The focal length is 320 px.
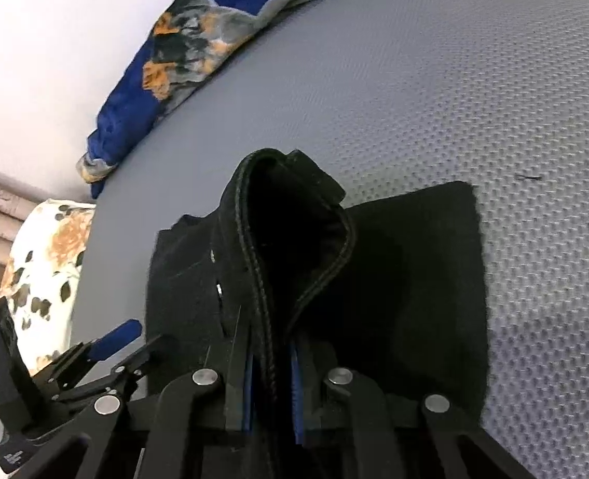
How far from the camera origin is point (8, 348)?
0.138m

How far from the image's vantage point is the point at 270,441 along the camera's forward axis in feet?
0.283

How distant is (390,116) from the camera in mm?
204

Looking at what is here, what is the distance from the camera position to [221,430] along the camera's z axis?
6.6 cm

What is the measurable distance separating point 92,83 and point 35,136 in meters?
0.325

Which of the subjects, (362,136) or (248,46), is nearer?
(362,136)

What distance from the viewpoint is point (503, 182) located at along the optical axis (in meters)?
0.143

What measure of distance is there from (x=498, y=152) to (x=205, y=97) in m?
0.401

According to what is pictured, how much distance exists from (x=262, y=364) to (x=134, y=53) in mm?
604

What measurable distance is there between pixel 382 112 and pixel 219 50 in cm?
28.4

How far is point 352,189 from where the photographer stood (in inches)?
8.20

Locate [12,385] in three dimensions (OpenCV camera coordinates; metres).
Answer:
(-0.174, 0.095, 0.126)

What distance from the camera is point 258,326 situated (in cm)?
9.4

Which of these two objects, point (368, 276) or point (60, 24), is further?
point (60, 24)

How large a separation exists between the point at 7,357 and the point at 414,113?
0.311 meters

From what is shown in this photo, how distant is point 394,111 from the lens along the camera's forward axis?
20.2cm

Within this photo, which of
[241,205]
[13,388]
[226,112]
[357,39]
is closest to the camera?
[241,205]

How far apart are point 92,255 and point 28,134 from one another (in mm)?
457

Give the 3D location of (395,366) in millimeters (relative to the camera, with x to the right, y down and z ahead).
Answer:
(53, 66, 152)

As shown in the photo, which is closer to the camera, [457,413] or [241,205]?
[457,413]

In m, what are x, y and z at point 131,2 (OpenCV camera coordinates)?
(-0.259, -0.390, 0.367)

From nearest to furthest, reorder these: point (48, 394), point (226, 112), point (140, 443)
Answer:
point (140, 443), point (48, 394), point (226, 112)

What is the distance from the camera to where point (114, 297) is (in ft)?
1.430
